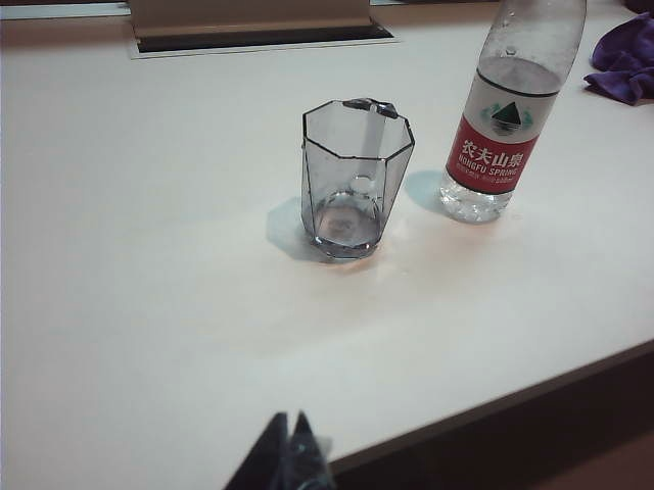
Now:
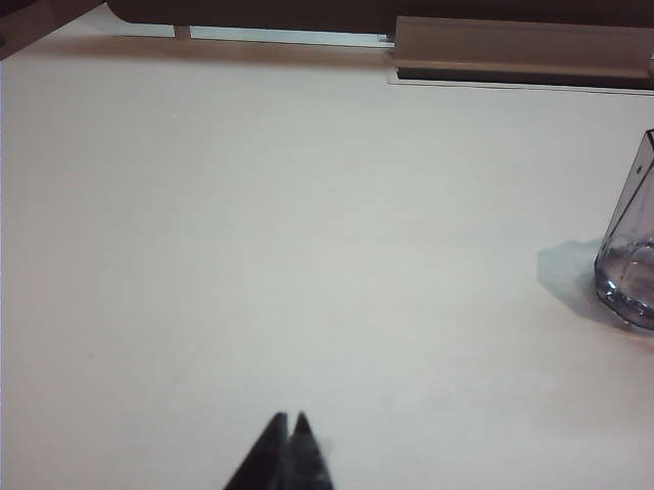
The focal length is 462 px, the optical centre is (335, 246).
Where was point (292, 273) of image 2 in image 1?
[41, 285]
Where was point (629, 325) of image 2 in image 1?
[331, 258]
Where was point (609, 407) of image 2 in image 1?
[312, 325]
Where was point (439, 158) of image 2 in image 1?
[184, 137]
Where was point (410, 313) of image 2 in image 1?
[159, 295]
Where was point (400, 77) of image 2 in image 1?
[141, 50]
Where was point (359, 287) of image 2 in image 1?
[110, 283]
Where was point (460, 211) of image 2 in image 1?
[203, 188]
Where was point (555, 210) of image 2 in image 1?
[283, 171]
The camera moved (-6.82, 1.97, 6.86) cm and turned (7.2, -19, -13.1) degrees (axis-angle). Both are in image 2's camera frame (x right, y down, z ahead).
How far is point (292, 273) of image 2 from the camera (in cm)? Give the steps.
In image 1: (41, 285)
Lens distortion: small
Without the rotation = (41, 285) rotated by (-7.2, 19, 13.1) degrees = (215, 292)
Parallax in x = 215 - 292 = -77 px
Pixels from centre = 215 - 335 = -120 px
Depth = (focal length * move right - pixels from centre * move ahead) / parallax = (462 * (-6.82) - (-120) * 6.86) / (-77) = (-3150.84 - (-823.2)) / (-77) = -2327.64 / (-77) = 30.2 cm
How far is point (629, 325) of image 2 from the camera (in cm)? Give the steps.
In image 1: (331, 258)
Lens distortion: small
Without the rotation = (331, 258) rotated by (-7.2, 19, 13.1) degrees = (479, 336)
Parallax in x = 479 - 629 = -150 px
Pixels from centre = 479 - 335 = 144 px
Depth = (focal length * move right - pixels from centre * move ahead) / parallax = (462 * (-6.82) - 144 * 6.86) / (-150) = (-3150.84 - 987.84) / (-150) = -4138.68 / (-150) = 27.6 cm
